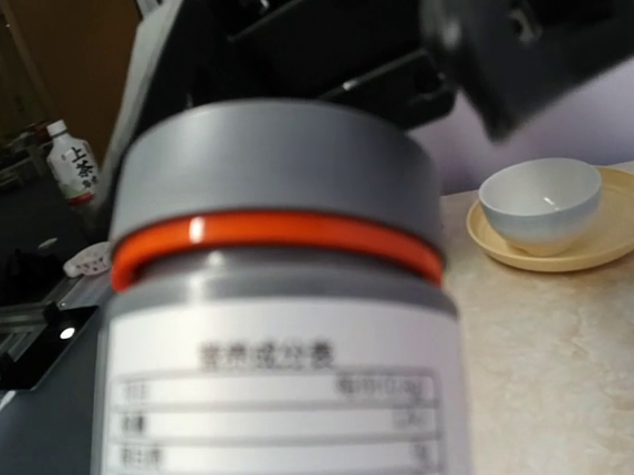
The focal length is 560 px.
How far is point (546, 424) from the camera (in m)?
0.352
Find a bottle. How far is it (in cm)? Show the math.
Location: (72, 162)
Endpoints: (52, 172), (92, 153)
Span in pixels = √((92 - 52)² + (172 - 153)²) = 44 px
Real span ≈ 7.4 cm
Depth = focal length · real span / span in pixels = 560 · 7.4 / 44 = 94.2 cm
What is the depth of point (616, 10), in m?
0.099
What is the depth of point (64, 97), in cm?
112.0
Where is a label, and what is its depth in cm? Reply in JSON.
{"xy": [286, 390], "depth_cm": 5.3}
